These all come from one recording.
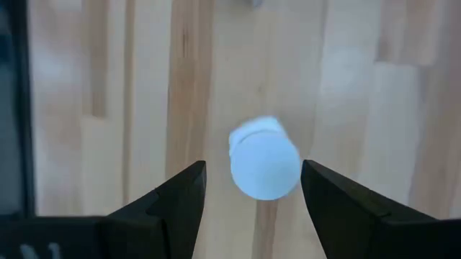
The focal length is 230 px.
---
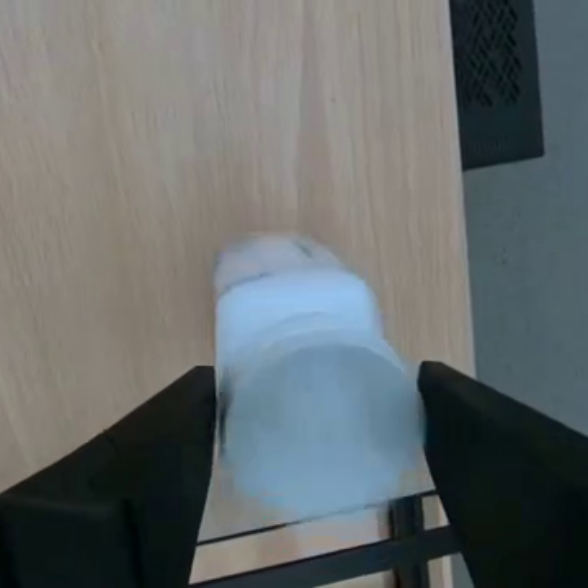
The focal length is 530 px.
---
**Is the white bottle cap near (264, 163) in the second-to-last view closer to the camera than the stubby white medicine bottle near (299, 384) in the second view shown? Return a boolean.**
False

